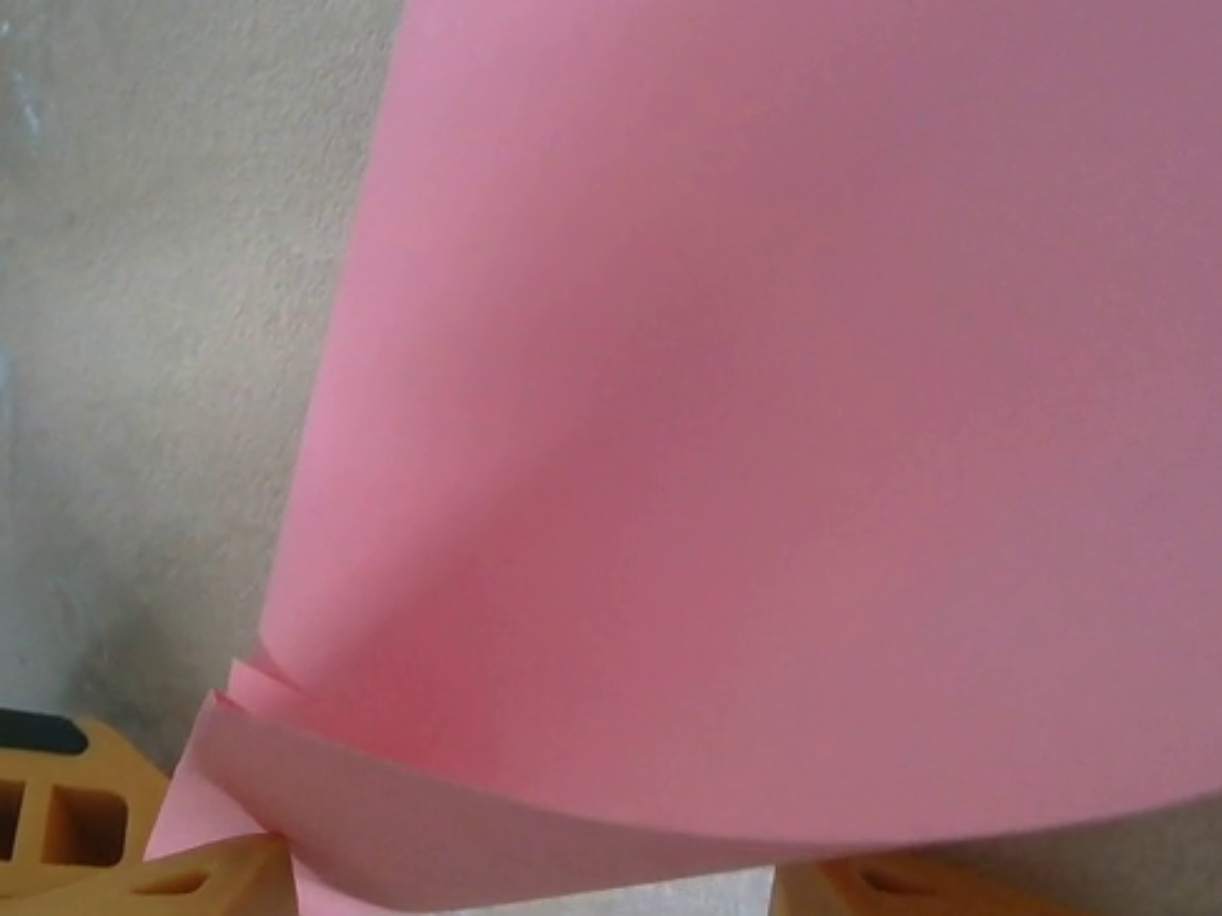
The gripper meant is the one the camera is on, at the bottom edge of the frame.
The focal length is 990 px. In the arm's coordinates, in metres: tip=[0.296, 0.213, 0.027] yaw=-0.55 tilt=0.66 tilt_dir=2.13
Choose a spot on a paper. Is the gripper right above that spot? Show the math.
Paper: at (821, 450)
Spot straight below the gripper: (583, 840)
Gap right in the picture ≈ 0.023 m
Gap up in the picture ≈ 0.041 m
Picture right, in the arm's axes = (cos(yaw), sin(yaw)) = (cos(-0.55), sin(-0.55)) = (0.853, -0.523)
Picture up, in the arm's axes = (-sin(yaw), cos(yaw)) = (0.523, 0.853)
Move = gap right · picture right + gap up · picture up = 0.023 · (0.853, -0.523) + 0.041 · (0.523, 0.853) = (0.041, 0.023) m
Target = tip + move = (0.296, 0.213) + (0.041, 0.023) = (0.337, 0.236) m
Distance to move = √(0.041² + 0.023²) = 0.047 m
Lined up (within 0.02 m)? 0.047 ≥ 0.02, so no
